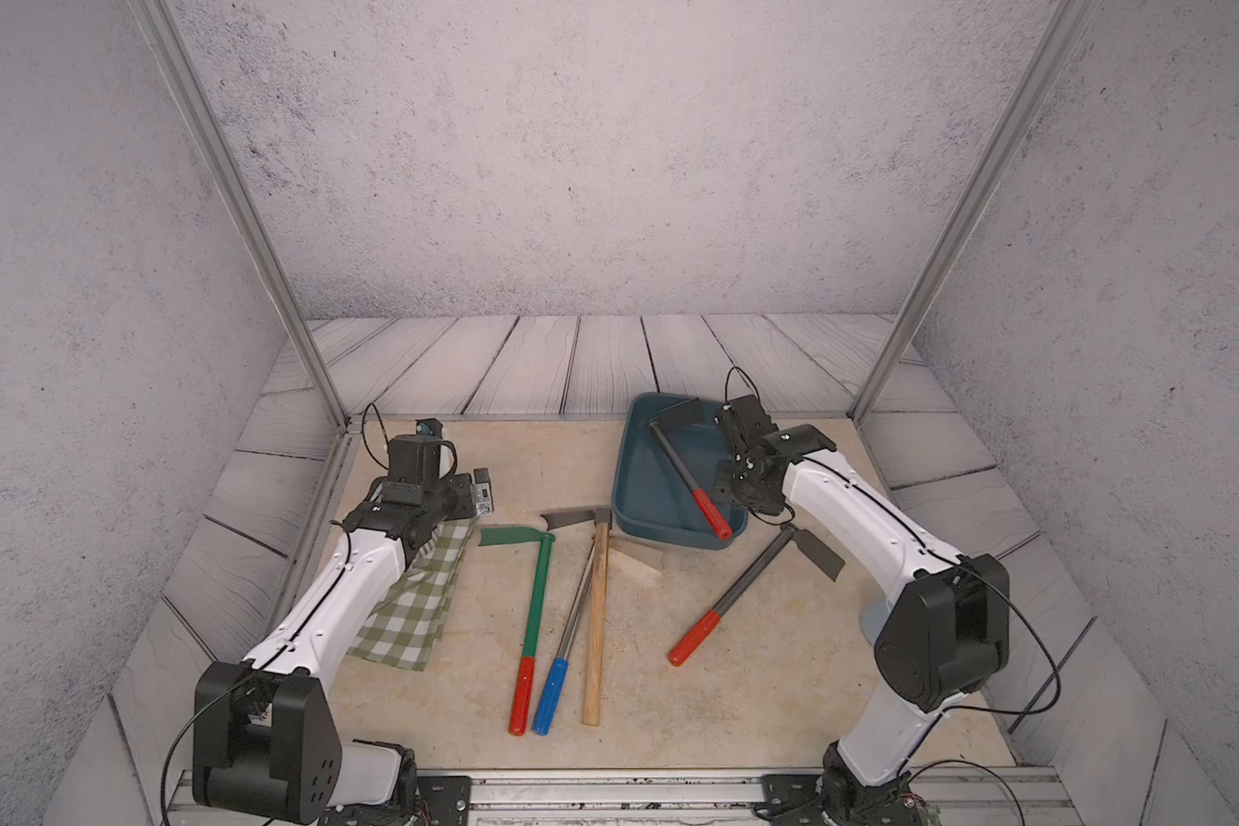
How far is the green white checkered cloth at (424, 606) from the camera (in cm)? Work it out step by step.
Edges: (380, 664), (468, 548)
True size ≈ 23.6 cm
Size in the image = √((468 - 380)² + (664 - 548)²) = 146 px
Focal length ≈ 550 px
Depth = focal length · true size / size in the image = 550 · 23.6 / 146 = 88.9 cm
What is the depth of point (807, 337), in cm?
112.3
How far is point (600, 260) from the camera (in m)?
0.998
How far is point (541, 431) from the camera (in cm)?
121.8
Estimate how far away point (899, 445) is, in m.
1.225
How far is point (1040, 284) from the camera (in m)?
0.788
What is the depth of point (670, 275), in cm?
101.3
